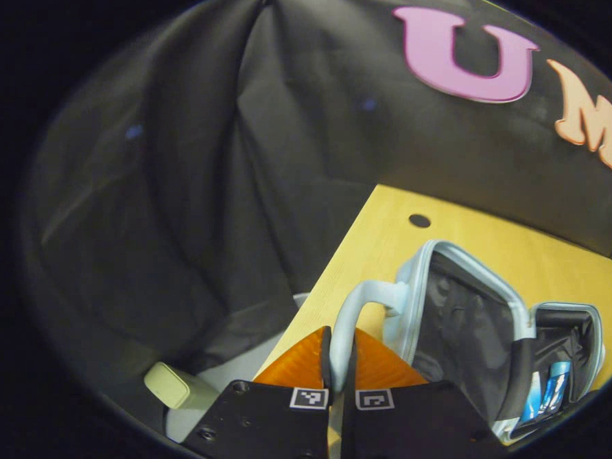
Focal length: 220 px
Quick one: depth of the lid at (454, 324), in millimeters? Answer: ~212 mm
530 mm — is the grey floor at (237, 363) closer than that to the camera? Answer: No
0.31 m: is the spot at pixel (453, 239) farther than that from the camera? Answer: Yes
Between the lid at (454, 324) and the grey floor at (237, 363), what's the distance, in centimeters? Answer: ~81.4 cm
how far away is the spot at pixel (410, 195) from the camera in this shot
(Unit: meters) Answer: ~0.544 m
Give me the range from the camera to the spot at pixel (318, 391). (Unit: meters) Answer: ~0.061 m
